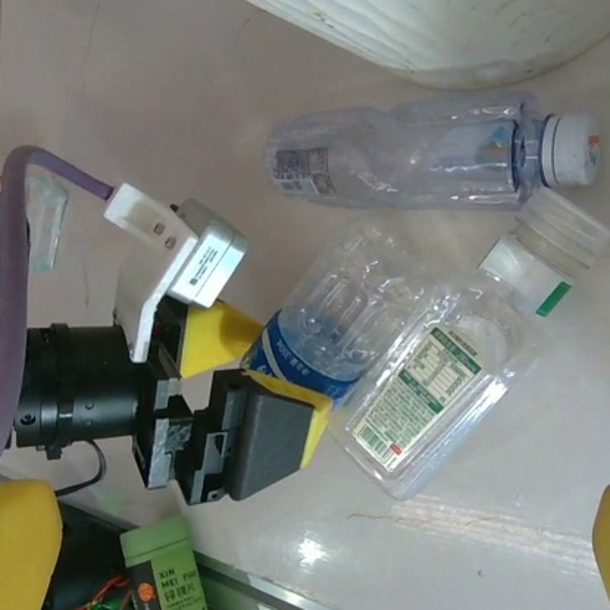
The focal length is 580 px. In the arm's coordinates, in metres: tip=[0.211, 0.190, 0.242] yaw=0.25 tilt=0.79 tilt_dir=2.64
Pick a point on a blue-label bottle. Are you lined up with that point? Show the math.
Blue-label bottle: at (329, 321)
Where the gripper would land if it went straight down: (607, 389)
Error right in the picture ~ -0.121 m
Error up in the picture ~ 0.033 m
Picture right, in the arm's axes = (cos(yaw), sin(yaw)) = (cos(0.25), sin(0.25)) = (0.969, 0.247)
Picture up, in the arm's axes = (-sin(yaw), cos(yaw)) = (-0.247, 0.969)
Move = error right * picture right + error up * picture up = -0.121 * (0.969, 0.247) + 0.033 * (-0.247, 0.969) = (-0.125, 0.002) m
Target = tip + move = (0.211, 0.190) + (-0.125, 0.002) = (0.086, 0.192) m
Length of the move = sqrt((-0.125)**2 + 0.002**2) = 0.125 m
Lined up (within 0.02 m)? 0.125 >= 0.02, so no
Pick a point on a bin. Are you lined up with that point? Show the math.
Bin: at (440, 11)
Where the gripper would land if it went straight down: (607, 389)
Error right in the picture ~ -0.036 m
Error up in the picture ~ 0.152 m
Picture right, in the arm's axes = (cos(yaw), sin(yaw)) = (cos(0.25), sin(0.25)) = (0.969, 0.247)
Picture up, in the arm's axes = (-sin(yaw), cos(yaw)) = (-0.247, 0.969)
Move = error right * picture right + error up * picture up = -0.036 * (0.969, 0.247) + 0.152 * (-0.247, 0.969) = (-0.072, 0.138) m
Target = tip + move = (0.211, 0.190) + (-0.072, 0.138) = (0.139, 0.328) m
Length of the move = sqrt((-0.072)**2 + 0.138**2) = 0.156 m
Lined up (within 0.02 m)? 0.156 >= 0.02, so no
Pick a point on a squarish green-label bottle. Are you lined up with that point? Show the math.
Squarish green-label bottle: at (440, 377)
Where the gripper would land if it went straight down: (607, 389)
Error right in the picture ~ -0.060 m
Error up in the picture ~ 0.007 m
Picture right, in the arm's axes = (cos(yaw), sin(yaw)) = (cos(0.25), sin(0.25)) = (0.969, 0.247)
Picture up, in the arm's axes = (-sin(yaw), cos(yaw)) = (-0.247, 0.969)
Move = error right * picture right + error up * picture up = -0.060 * (0.969, 0.247) + 0.007 * (-0.247, 0.969) = (-0.060, -0.008) m
Target = tip + move = (0.211, 0.190) + (-0.060, -0.008) = (0.151, 0.182) m
Length of the move = sqrt((-0.060)**2 + (-0.008)**2) = 0.061 m
Lined up (within 0.02 m)? 0.061 >= 0.02, so no
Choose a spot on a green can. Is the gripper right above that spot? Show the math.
Green can: at (168, 598)
Where the gripper would land if it went straight down: (607, 389)
Error right in the picture ~ -0.283 m
Error up in the picture ~ -0.166 m
Picture right, in the arm's axes = (cos(yaw), sin(yaw)) = (cos(0.25), sin(0.25)) = (0.969, 0.247)
Picture up, in the arm's axes = (-sin(yaw), cos(yaw)) = (-0.247, 0.969)
Move = error right * picture right + error up * picture up = -0.283 * (0.969, 0.247) + (-0.166) * (-0.247, 0.969) = (-0.233, -0.231) m
Target = tip + move = (0.211, 0.190) + (-0.233, -0.231) = (-0.022, -0.041) m
Length of the move = sqrt((-0.233)**2 + (-0.231)**2) = 0.328 m
Lined up (within 0.02 m)? 0.328 >= 0.02, so no
